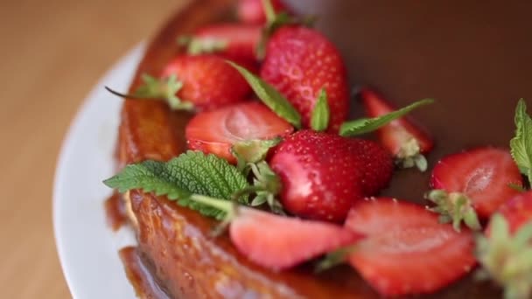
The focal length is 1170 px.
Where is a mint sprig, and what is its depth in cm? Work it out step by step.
Pixel: (185, 180)
Edges: (105, 180), (248, 185)
Span in pixels = √((248 − 105)² + (185 − 180)²) = 143 px
Real span ≈ 4.5 cm
Depth = focal length × real span ÷ span in pixels = 1170 × 4.5 ÷ 143 = 36.8 cm
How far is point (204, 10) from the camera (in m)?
0.469
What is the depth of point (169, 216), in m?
0.370
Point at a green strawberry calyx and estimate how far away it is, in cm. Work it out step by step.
Pixel: (158, 92)
Edges: (105, 86), (192, 104)
Span in pixels = √((192 − 105)² + (104 − 86)²) = 89 px
Real span ≈ 3.2 cm
Depth = focal length × real span ÷ span in pixels = 1170 × 3.2 ÷ 89 = 42.1 cm
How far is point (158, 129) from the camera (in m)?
0.408
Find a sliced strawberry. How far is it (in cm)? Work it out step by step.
Pixel: (285, 239)
Edges: (229, 233), (359, 239)
Span in pixels = √((359 − 229)² + (239 − 233)²) = 130 px
Real span ≈ 3.8 cm
Depth = focal length × real span ÷ span in pixels = 1170 × 3.8 ÷ 130 = 34.2 cm
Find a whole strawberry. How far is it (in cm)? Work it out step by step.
Pixel: (328, 173)
Edges: (280, 177), (392, 168)
Span in pixels = √((392 − 280)² + (177 − 168)²) = 112 px
Real span ≈ 3.4 cm
Depth = focal length × real span ÷ span in pixels = 1170 × 3.4 ÷ 112 = 35.5 cm
